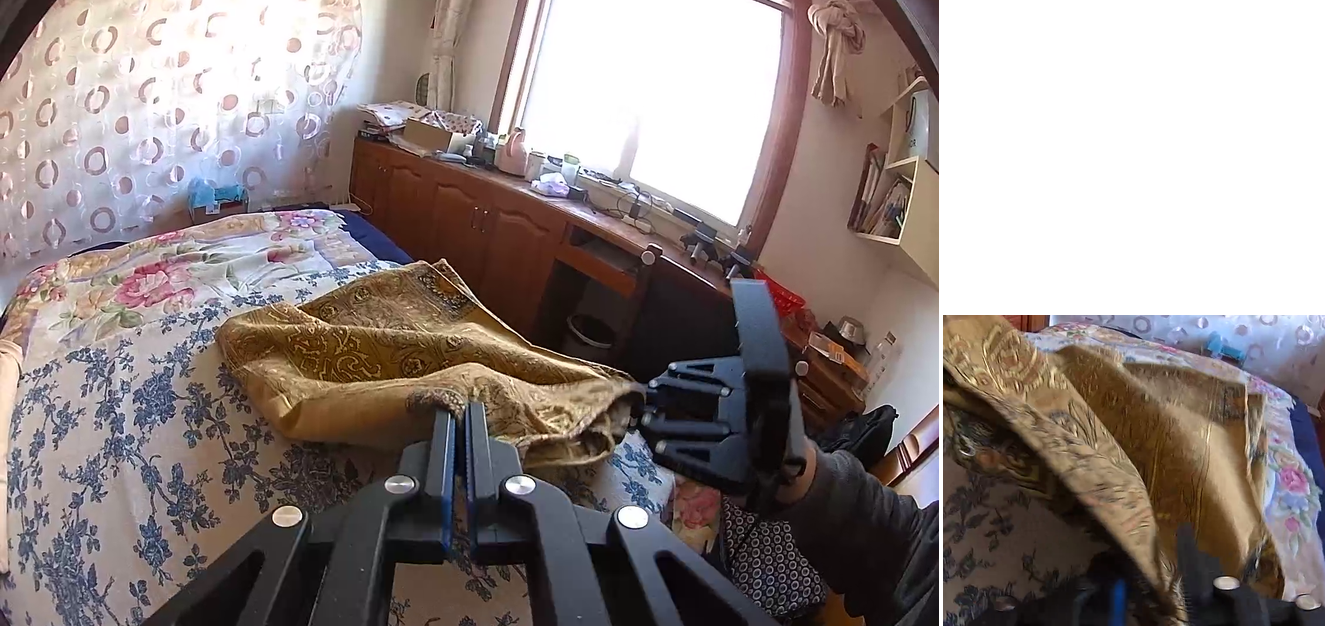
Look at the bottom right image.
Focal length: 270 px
1.3 feet: is pixel 952,465 farther than that from the camera? Answer yes or no.
no

What's the length of the vector from pixel 1324,522 to pixel 1324,367? Tell me briefly.
The 3D distance between pixel 1324,522 and pixel 1324,367 comes to 5.4 feet.

Let me know the depth of pixel 1307,366. Tell me briefly.
The camera's distance to pixel 1307,366 comes out to 5.3 feet.

Tell me how far into the scene pixel 1324,522 sits, measured from the camera. Tell me briefly.
Looking through the camera, pixel 1324,522 is about 2.0 feet away.

Distance, pixel 952,465 to pixel 1133,349? Tell me briefly.
The distance separating pixel 952,465 and pixel 1133,349 is roughly 4.0 feet.

which is nearer, pixel 1324,367 or pixel 1133,349
Use a full sentence.
Of the two, pixel 1324,367 and pixel 1133,349, the one nearest the camera is pixel 1133,349.

i need the depth for pixel 1103,331
Use a full sentence.
Seen from the camera, pixel 1103,331 lies at a depth of 4.5 feet.

What distance separates pixel 1103,316 from the camera? Tell me briefly.
Pixel 1103,316 appears at a camera distance of 6.4 feet.

